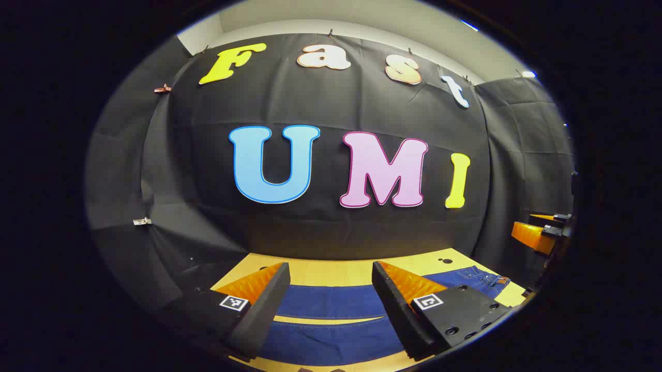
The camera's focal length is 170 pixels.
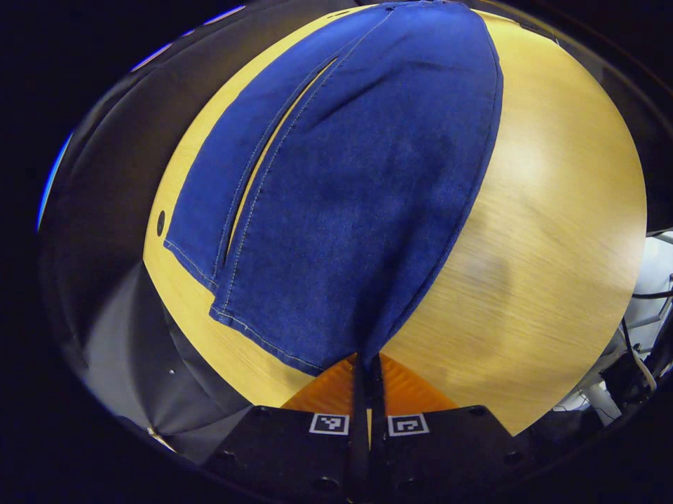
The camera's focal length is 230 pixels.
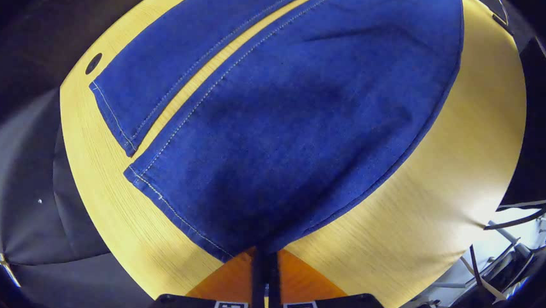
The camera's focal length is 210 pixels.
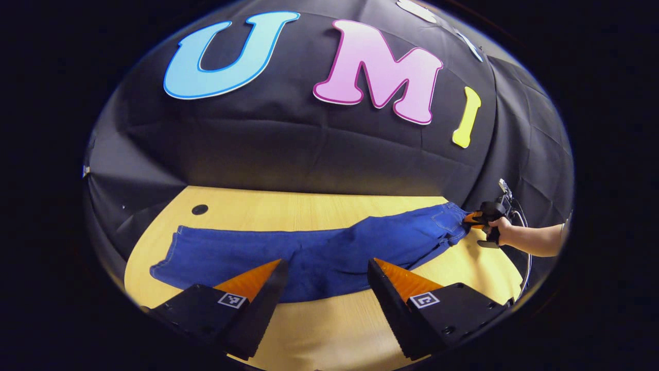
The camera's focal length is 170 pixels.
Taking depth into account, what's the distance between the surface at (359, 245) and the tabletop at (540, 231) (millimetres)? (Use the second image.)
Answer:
About 118 mm apart.
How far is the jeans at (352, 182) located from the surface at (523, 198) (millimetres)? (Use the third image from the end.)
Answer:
About 114 mm, straight-line.
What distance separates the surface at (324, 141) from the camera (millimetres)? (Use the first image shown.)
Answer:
It's about 587 mm away.
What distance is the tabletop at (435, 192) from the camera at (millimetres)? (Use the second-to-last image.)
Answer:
133 mm, roughly.
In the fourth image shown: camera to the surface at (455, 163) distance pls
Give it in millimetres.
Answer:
The depth is 543 mm.
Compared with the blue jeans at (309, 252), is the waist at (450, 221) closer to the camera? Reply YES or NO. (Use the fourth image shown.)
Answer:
NO
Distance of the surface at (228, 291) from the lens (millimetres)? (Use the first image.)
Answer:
Roughly 73 mm.
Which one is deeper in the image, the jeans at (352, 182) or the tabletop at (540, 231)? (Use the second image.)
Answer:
I think the jeans.
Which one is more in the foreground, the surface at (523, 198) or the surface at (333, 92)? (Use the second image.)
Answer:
The surface at (523, 198) is closest.
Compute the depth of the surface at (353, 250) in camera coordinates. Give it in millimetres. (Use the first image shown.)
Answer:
I'd estimate 671 mm.
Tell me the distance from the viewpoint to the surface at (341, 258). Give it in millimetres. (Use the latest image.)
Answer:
About 322 mm from the camera.
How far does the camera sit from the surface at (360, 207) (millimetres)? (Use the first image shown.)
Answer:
It's about 635 mm away.
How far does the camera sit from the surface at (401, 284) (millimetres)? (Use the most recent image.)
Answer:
90 mm from the camera.
